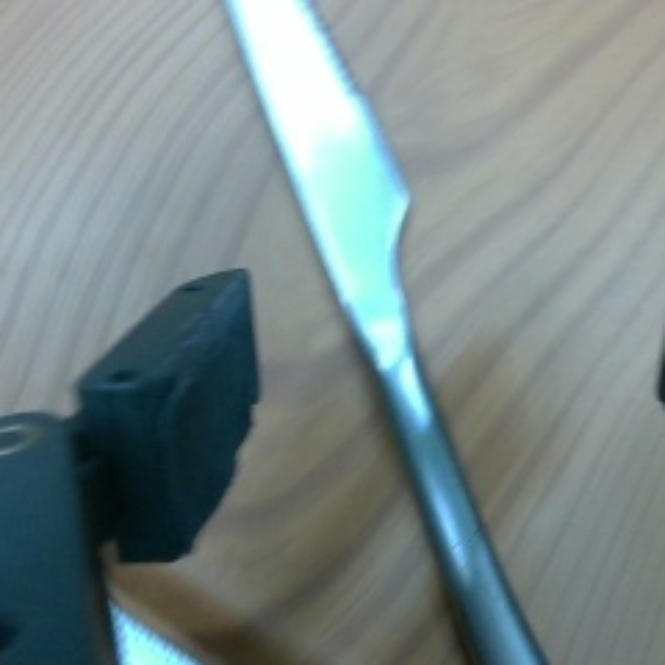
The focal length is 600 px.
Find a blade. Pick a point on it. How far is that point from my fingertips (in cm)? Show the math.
Where the fingertips would meet: at (472, 343), depth: about 11.2 cm
Blade: at (342, 170), depth: about 13.6 cm
Forward = object depth - fingertip depth = 13.6 - 11.2 = 2.4 cm
Right of the fingertips: about -2.7 cm
Down from the fingertips: about -3.9 cm
Total distance = sqrt(forward^2 + right^2 + down^2) = sqrt(2.4^2 + (-2.7)^2 + (-3.9)^2) = 5.3 cm
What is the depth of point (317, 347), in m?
0.131
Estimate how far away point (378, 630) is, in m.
0.125
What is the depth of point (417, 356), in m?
0.134
